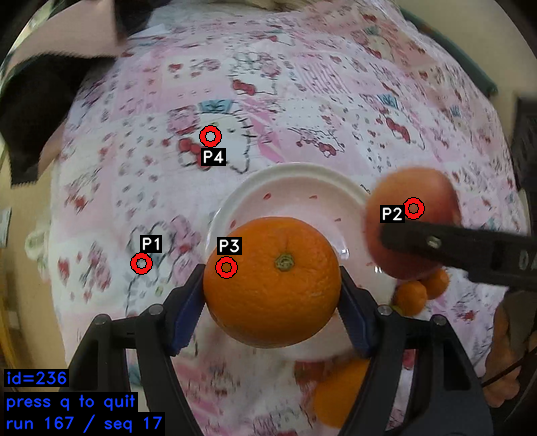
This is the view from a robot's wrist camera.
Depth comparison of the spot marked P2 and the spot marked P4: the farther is the spot marked P4.
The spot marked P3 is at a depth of 7.9 cm.
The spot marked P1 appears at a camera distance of 17.7 cm.
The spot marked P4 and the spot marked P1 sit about 17.1 cm from each other.
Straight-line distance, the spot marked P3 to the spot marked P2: 10.7 cm.
